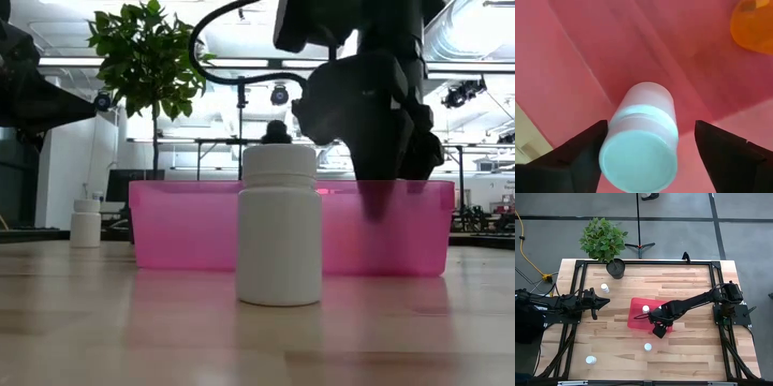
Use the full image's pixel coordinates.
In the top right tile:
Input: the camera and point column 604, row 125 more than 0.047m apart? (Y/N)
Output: Y.
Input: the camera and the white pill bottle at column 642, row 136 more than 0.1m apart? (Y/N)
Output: N.
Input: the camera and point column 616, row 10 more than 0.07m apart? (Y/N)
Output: Y.
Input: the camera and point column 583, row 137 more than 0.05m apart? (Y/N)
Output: Y.
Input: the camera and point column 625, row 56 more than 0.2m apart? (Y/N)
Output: N.
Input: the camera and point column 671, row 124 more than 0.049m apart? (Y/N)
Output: Y.
